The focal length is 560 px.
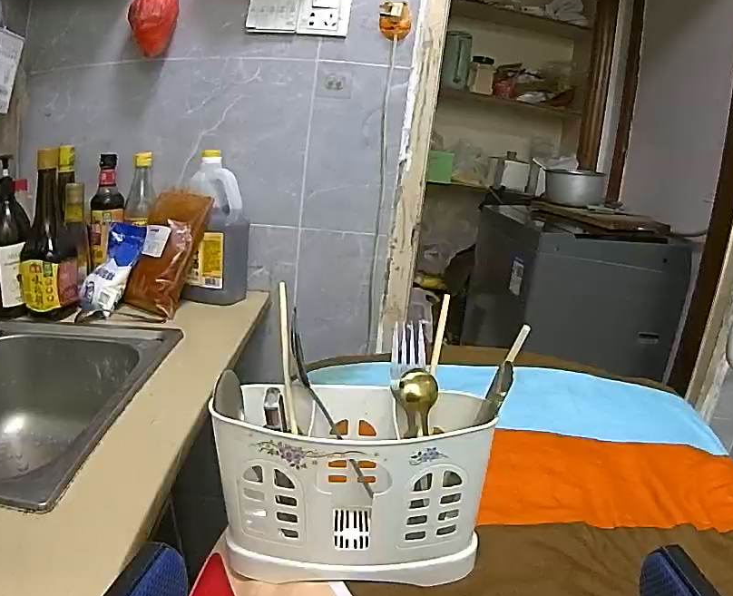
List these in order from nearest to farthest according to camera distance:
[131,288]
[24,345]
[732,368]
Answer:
1. [24,345]
2. [131,288]
3. [732,368]

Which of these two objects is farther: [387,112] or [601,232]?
[601,232]

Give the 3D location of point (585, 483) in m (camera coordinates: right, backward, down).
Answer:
(0.213, -0.491, 0.176)

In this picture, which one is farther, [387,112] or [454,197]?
[454,197]

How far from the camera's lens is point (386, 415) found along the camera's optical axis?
0.396 metres

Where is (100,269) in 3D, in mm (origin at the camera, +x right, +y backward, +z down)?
(-439, -852, -60)

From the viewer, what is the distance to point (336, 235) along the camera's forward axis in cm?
98.7

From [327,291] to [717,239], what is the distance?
85.3cm

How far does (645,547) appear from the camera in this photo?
0.397 m

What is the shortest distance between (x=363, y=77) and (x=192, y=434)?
0.654m

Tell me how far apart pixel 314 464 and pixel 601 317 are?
1.276 metres

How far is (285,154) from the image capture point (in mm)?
945

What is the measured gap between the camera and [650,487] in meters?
0.488

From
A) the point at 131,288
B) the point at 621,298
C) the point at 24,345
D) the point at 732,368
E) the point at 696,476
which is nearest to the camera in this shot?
the point at 696,476

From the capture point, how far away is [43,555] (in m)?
0.337

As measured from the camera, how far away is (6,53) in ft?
2.392

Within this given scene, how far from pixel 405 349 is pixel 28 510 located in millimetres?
341

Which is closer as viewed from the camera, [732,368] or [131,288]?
[131,288]

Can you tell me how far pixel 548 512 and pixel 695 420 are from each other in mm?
358

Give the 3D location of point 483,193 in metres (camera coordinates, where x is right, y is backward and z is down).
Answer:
(0.469, -2.227, -0.434)

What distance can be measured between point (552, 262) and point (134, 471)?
3.783ft

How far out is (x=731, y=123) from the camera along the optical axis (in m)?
1.018

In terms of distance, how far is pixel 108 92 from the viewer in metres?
0.902
